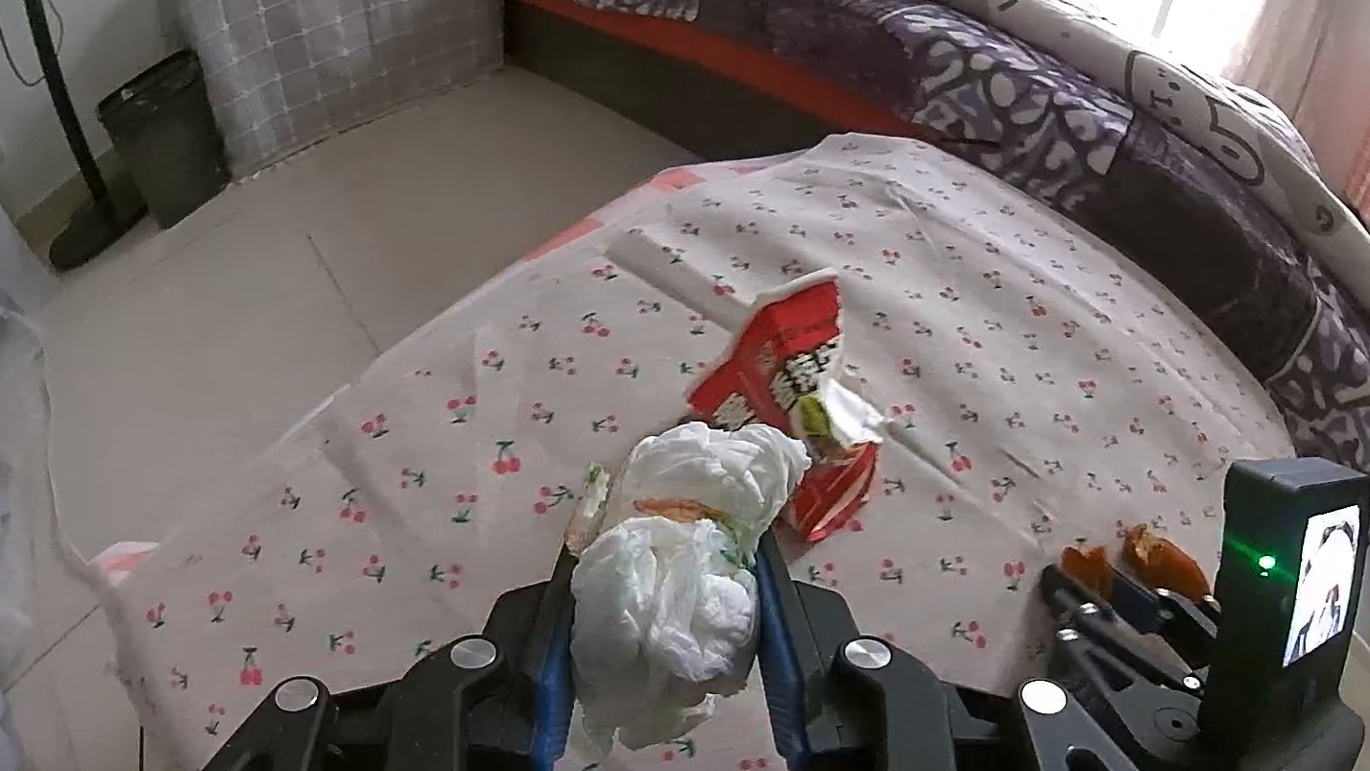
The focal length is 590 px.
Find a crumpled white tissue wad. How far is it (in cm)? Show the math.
Position in the image: (675, 597)
Endpoints: (577, 558), (757, 610)
Size in pixels = √((757 − 577)² + (610 − 558)²) = 187 px
Physical size ≈ 3.1 cm
Depth = focal length × physical size ÷ size in pixels = 590 × 3.1 ÷ 187 = 9.8 cm
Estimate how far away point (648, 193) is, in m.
0.39
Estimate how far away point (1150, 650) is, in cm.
15.1
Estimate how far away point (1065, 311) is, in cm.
34.2
